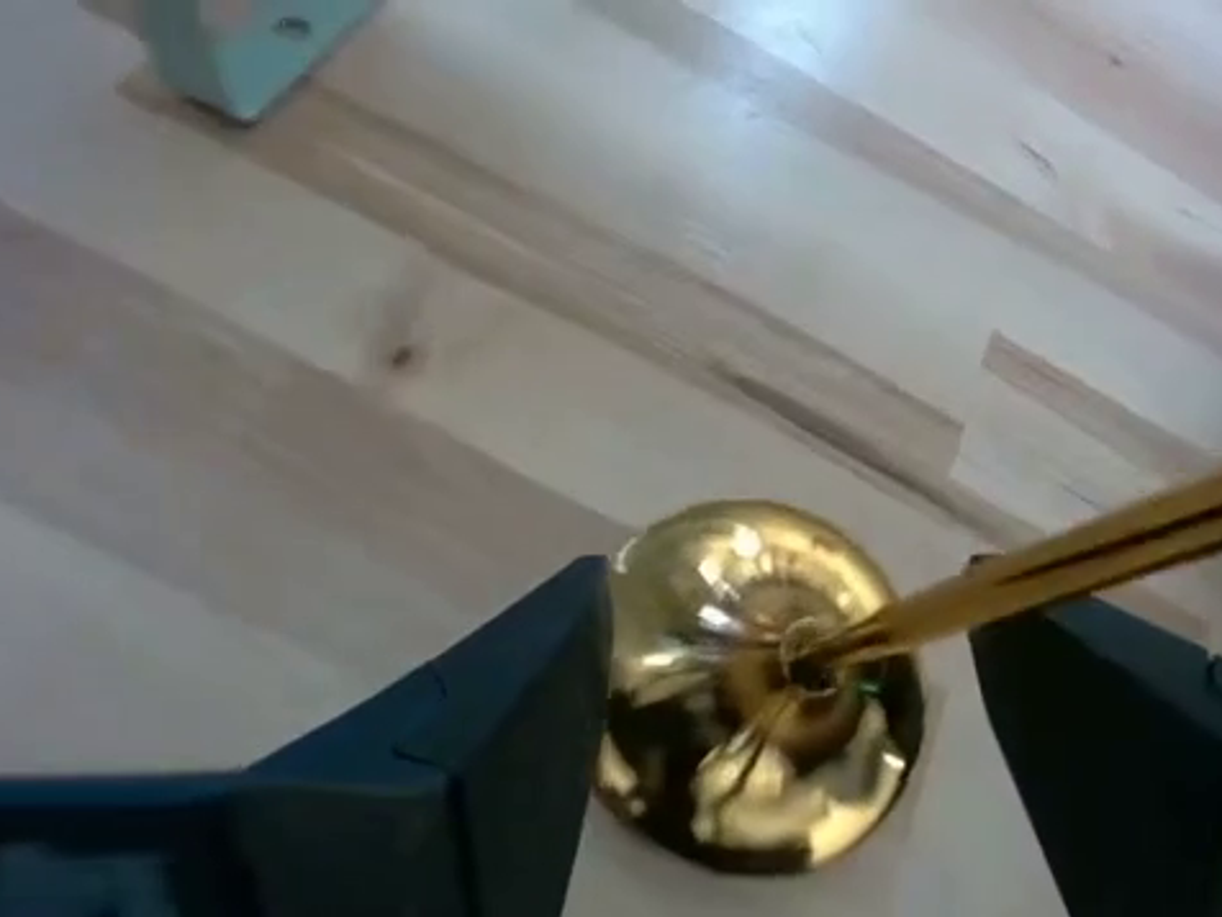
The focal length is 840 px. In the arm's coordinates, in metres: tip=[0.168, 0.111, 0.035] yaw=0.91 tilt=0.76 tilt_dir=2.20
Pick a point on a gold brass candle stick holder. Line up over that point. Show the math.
Gold brass candle stick holder: pixel (748, 694)
Spot straight below the gripper: (732, 647)
Gap right in the picture ≈ 0.003 m
Gap up in the picture ≈ -0.008 m
Picture right, in the arm's axes = (cos(yaw), sin(yaw)) = (cos(0.91), sin(0.91)) = (0.614, 0.790)
Picture up, in the arm's axes = (-sin(yaw), cos(yaw)) = (-0.790, 0.614)
Move = gap right × picture right + gap up × picture up = 0.003 × (0.614, 0.790) + (-0.008) × (-0.790, 0.614) = (0.008, -0.003) m
New position = tip + move = (0.168, 0.111) + (0.008, -0.003) = (0.176, 0.108) m
Distance to move = √(0.008² + (-0.003)²) = 0.009 m
Lined up before the move (within 0.02 m)? 0.009 < 0.02, so yes
